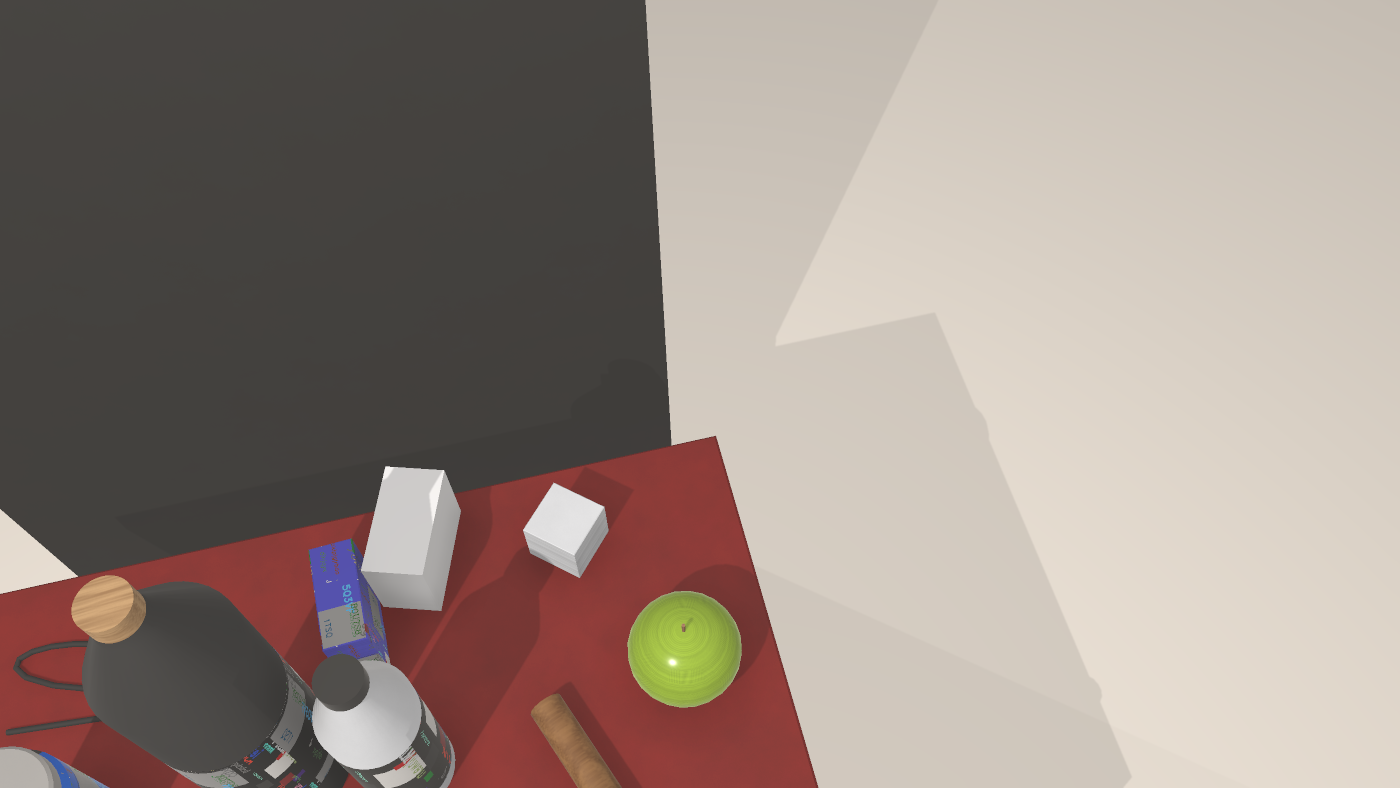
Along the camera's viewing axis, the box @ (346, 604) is 850 mm out.
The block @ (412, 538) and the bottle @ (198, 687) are 248 mm apart.
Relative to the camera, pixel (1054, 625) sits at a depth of 1741 mm.
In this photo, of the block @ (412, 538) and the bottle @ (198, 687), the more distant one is the block.
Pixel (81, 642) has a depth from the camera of 910 mm.
